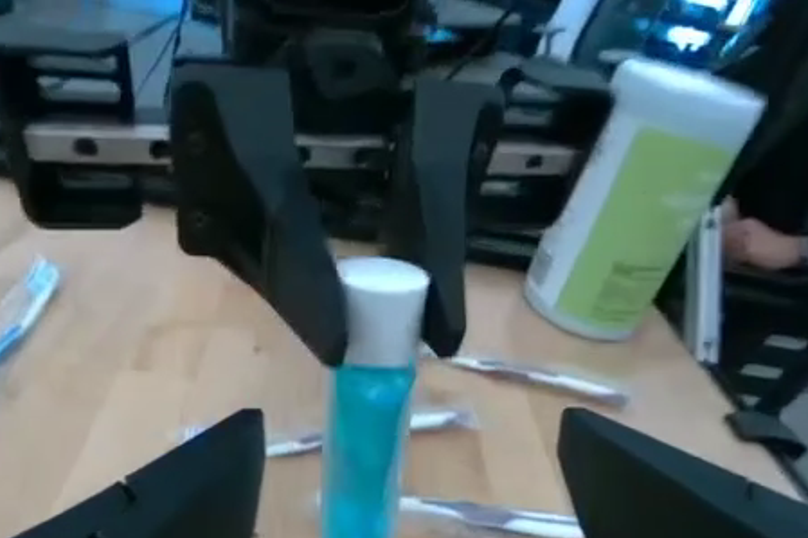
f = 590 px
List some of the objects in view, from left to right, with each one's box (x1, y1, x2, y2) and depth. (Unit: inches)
wrapped toothbrush: [182, 405, 479, 457], 14.8 in
wrapped toothbrush: [423, 347, 630, 408], 17.2 in

